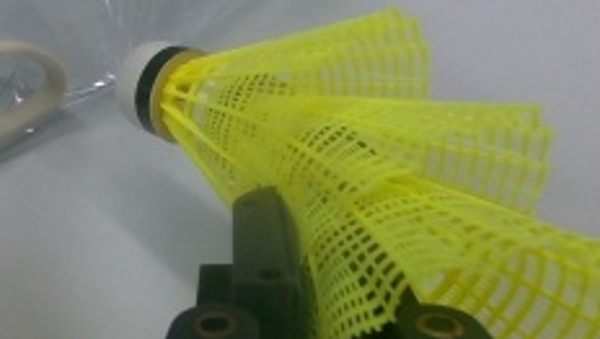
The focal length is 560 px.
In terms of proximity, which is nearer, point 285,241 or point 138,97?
point 285,241

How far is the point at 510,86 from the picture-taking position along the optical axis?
0.233 meters

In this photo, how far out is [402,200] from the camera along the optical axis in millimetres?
91

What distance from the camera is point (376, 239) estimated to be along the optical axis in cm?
8.3

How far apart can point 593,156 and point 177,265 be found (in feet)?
0.497

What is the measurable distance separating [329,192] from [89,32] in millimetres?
217

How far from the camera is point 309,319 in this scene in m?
0.081

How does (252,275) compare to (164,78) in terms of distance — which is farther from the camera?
(164,78)

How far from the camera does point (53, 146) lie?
22.2 cm

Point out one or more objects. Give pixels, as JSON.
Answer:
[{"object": "shuttlecock", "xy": [394, 148]}]

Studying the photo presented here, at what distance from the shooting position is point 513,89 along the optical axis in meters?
0.233

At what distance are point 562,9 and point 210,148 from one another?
0.658ft

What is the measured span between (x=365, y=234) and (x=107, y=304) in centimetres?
12.3

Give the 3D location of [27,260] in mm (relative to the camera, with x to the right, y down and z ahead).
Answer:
(-97, 32, 188)

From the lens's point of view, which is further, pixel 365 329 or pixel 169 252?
pixel 169 252

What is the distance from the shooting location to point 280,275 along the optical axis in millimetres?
77

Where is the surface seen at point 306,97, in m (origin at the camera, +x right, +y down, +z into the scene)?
(0.001, -0.015, 0.123)

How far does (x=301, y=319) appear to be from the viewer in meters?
0.079
